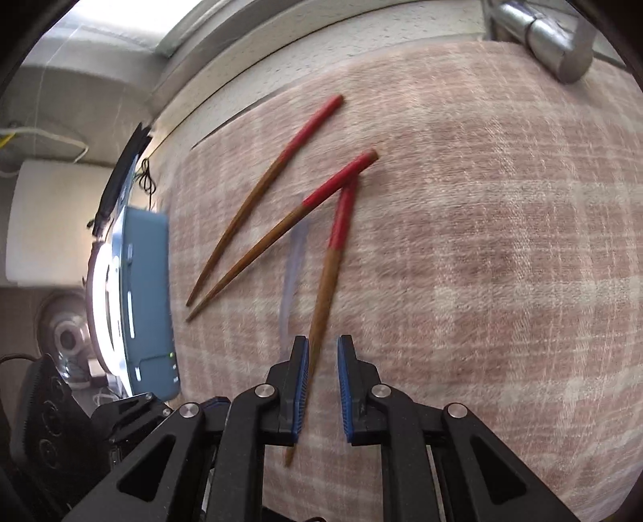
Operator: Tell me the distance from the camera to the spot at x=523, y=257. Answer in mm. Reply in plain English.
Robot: The spot at x=523, y=257 has a depth from the camera of 85 mm.
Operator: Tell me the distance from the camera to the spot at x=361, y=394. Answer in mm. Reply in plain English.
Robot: The spot at x=361, y=394 has a depth from the camera of 78 mm.
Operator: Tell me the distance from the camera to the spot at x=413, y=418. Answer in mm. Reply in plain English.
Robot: The spot at x=413, y=418 has a depth from the camera of 64 mm.
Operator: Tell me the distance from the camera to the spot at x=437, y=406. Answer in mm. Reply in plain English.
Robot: The spot at x=437, y=406 has a depth from the camera of 106 mm.
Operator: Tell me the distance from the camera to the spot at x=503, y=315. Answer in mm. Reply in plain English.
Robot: The spot at x=503, y=315 has a depth from the camera of 90 mm.
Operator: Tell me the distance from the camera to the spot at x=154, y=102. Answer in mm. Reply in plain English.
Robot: The spot at x=154, y=102 has a depth from the camera of 268 mm.
